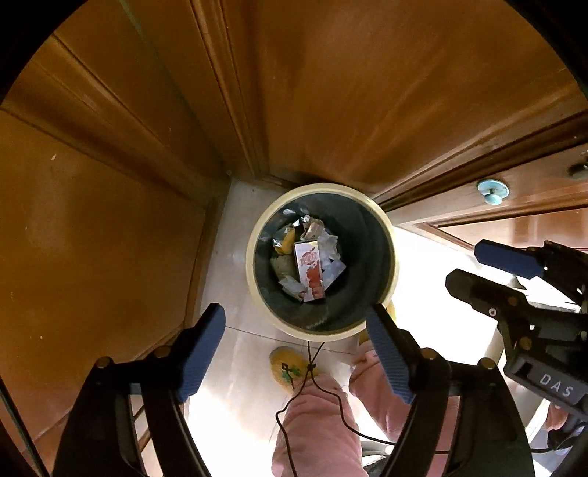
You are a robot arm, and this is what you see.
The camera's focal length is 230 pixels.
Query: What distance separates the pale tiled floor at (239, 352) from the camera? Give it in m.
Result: approx. 0.523 metres
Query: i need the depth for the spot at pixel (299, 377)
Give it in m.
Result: approx. 0.500 metres
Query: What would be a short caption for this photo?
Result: Looking down into a bin beside wooden furniture
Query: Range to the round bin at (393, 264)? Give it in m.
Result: approx. 0.328 metres
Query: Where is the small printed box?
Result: In the bin, among wrappers
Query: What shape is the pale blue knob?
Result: The pale blue knob is round.
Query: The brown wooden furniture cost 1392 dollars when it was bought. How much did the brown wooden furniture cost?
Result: The brown wooden furniture cost 1392 dollars.
